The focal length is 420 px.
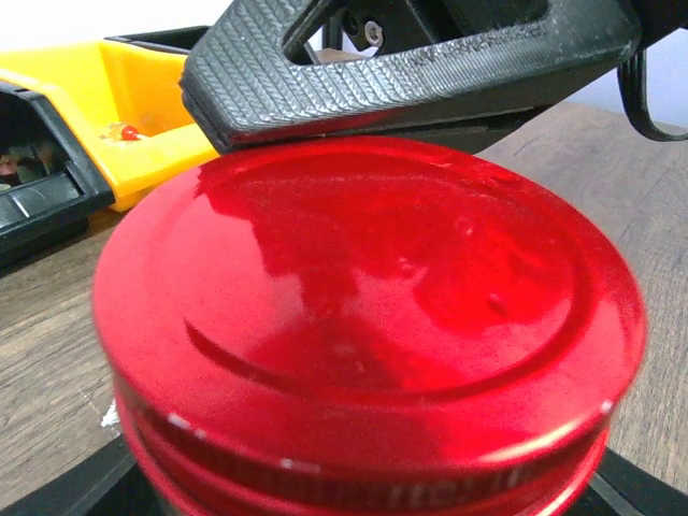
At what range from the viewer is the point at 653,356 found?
186mm

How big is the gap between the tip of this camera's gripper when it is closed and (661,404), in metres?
0.14

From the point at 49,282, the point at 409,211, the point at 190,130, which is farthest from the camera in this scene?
the point at 190,130

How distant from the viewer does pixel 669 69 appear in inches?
20.14

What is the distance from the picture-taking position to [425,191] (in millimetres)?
67

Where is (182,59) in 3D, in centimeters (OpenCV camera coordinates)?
(-13.1, -16.0, 33.0)

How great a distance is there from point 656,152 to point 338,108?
1.370 feet

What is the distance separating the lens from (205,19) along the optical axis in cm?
61.5

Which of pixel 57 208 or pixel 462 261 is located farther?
pixel 57 208

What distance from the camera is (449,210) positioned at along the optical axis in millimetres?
64

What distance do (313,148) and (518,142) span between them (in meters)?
0.36

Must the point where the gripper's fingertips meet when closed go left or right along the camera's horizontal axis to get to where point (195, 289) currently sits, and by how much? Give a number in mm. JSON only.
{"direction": "left", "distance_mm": 19}

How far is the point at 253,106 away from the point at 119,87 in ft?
1.31

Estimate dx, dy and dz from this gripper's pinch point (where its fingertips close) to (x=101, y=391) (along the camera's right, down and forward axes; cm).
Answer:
(-9.3, 1.4, 6.2)

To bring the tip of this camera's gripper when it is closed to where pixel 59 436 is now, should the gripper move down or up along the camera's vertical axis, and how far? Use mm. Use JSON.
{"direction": "down", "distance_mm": 25}

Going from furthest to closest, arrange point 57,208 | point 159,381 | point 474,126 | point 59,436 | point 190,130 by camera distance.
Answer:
point 190,130 → point 57,208 → point 59,436 → point 474,126 → point 159,381

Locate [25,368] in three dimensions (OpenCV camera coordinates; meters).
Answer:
(-0.129, 0.042, 0.166)

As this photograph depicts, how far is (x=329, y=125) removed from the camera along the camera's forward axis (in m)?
0.07

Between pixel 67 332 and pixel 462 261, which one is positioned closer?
pixel 462 261

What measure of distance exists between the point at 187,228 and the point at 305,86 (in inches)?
1.27

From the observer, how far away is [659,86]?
0.52 m

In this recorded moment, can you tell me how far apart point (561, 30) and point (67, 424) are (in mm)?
183

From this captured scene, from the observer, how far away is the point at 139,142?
281 millimetres

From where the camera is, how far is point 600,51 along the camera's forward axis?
79 millimetres

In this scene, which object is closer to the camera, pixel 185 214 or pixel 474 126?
pixel 185 214

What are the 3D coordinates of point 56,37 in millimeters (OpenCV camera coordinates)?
(-340, -261, 485)
